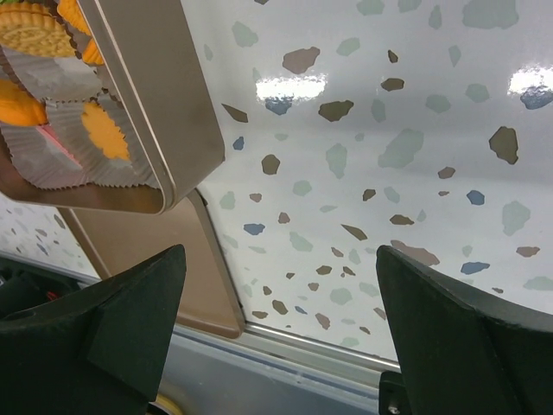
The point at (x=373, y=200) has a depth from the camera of 203 mm.
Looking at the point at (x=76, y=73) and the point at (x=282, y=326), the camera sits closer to the point at (x=76, y=73).
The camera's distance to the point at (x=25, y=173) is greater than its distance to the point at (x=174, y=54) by 98 mm.
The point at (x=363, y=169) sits 194 mm from the camera.
